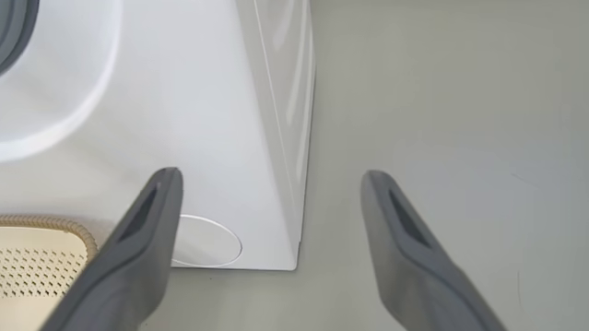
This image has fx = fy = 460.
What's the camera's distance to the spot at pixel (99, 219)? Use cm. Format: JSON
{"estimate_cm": 46.9}
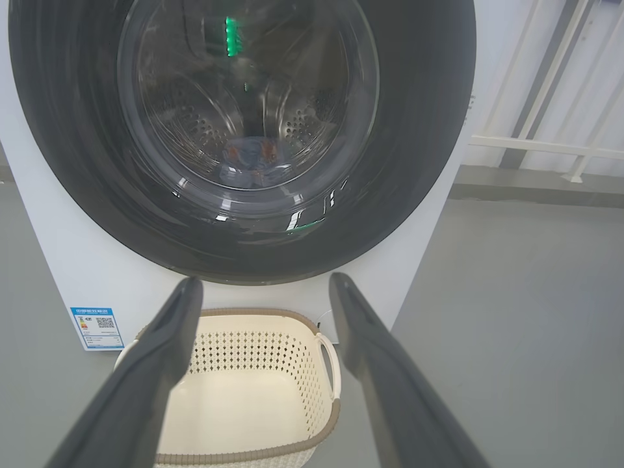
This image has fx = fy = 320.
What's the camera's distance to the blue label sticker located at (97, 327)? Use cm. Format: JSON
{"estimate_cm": 49.1}
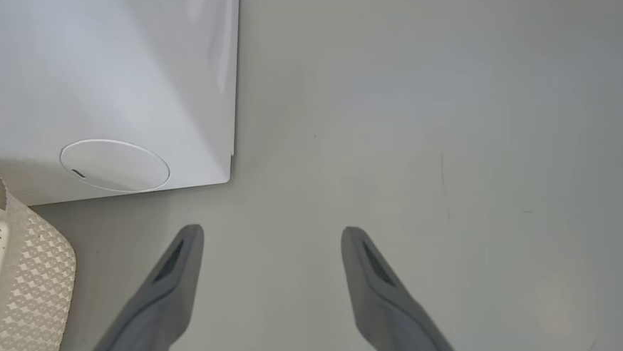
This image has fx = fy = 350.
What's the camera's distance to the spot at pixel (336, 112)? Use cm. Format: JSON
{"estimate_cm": 43.9}
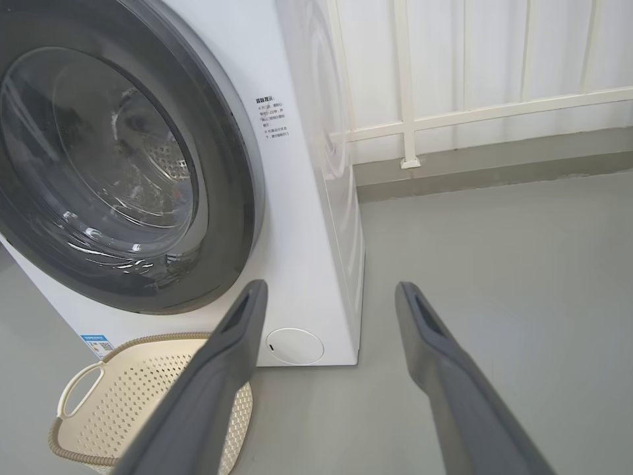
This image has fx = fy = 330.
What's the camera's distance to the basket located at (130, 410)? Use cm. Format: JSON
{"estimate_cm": 60.1}
